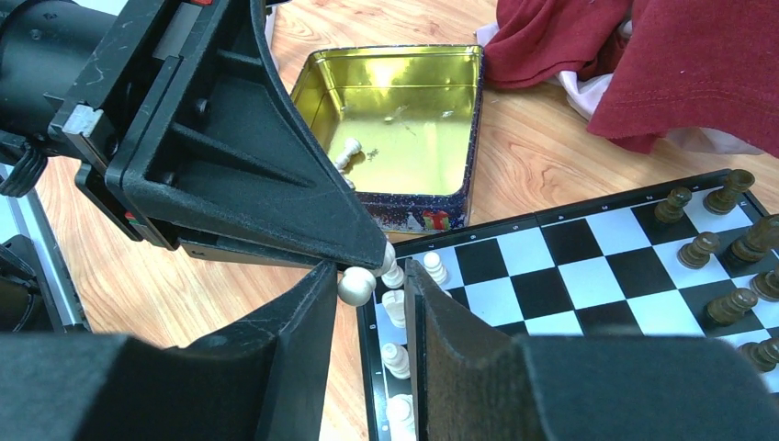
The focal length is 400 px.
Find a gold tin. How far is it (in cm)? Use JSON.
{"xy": [390, 96], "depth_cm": 40.7}
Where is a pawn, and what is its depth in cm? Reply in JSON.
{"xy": [696, 252], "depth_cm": 24.2}
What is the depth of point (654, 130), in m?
0.204
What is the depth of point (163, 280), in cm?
35.1
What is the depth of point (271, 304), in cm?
9.8
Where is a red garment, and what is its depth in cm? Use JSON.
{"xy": [558, 36], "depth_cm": 32.2}
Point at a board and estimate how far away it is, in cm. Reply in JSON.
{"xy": [569, 270], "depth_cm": 26.5}
